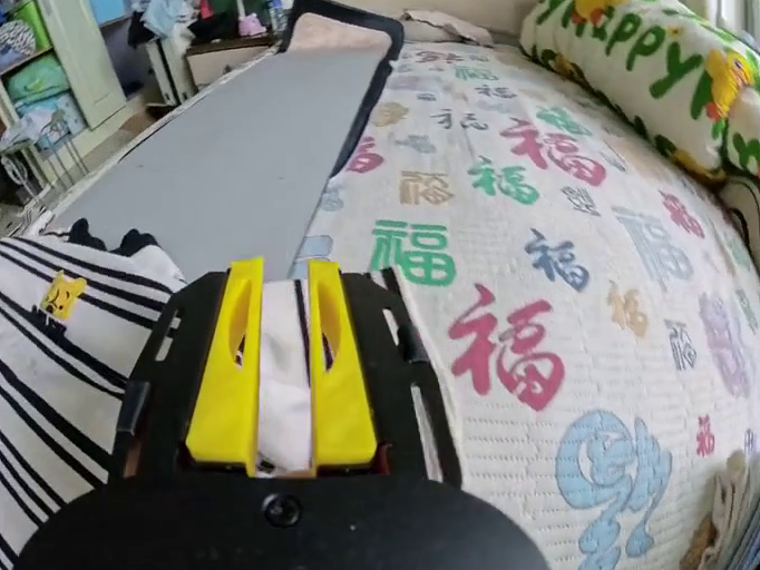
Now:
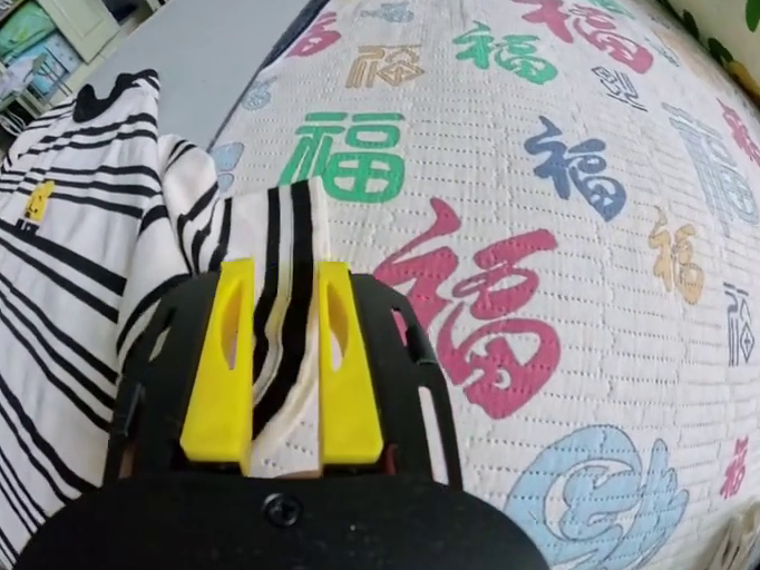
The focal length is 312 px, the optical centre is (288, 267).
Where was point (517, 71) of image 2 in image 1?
[513, 196]
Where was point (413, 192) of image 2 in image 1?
[462, 279]
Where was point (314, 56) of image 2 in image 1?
[368, 173]
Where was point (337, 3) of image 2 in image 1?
[372, 129]
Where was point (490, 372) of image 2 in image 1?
[529, 384]
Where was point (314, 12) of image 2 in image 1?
[358, 136]
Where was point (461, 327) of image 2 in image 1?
[508, 359]
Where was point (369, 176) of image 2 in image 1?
[432, 268]
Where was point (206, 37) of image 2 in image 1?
[265, 139]
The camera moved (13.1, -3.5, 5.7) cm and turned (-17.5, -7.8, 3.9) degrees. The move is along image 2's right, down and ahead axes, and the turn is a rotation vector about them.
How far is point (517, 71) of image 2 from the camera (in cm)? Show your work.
In image 1: (513, 196)
Lens distortion: too large to triangulate
Depth ~ 21.2 cm
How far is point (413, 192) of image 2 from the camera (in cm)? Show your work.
In image 1: (462, 279)
Lens distortion: too large to triangulate
Depth ~ 20.0 cm
